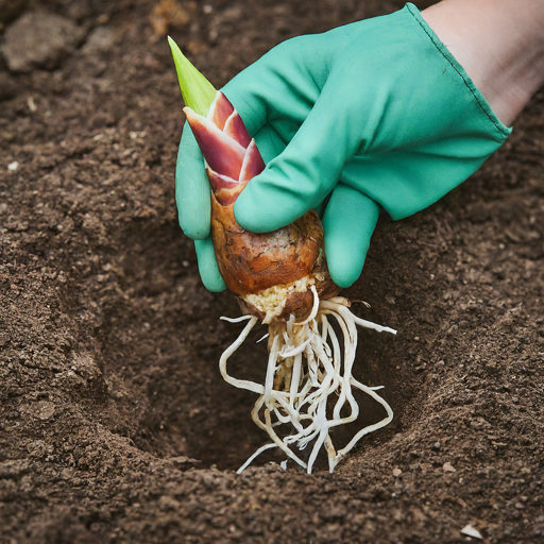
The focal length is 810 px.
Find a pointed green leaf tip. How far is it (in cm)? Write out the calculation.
Pixel: (192, 82)
Edges: (168, 36), (207, 112)
Size in pixels = sqrt((207 - 168)^2 + (112 - 36)^2) = 85 px
True size ≈ 3.7 cm
Depth = focal length * true size / size in pixels = 810 * 3.7 / 85 = 35.3 cm
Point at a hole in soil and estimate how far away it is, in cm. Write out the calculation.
Pixel: (190, 351)
Edges: (103, 321), (394, 431)
Size in pixels = sqrt((394 - 103)^2 + (431 - 321)^2) = 311 px
True size ≈ 15.8 cm
Depth = focal length * true size / size in pixels = 810 * 15.8 / 311 = 41.2 cm
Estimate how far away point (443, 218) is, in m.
0.410
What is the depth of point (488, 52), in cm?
36.2
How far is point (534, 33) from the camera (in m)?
0.369
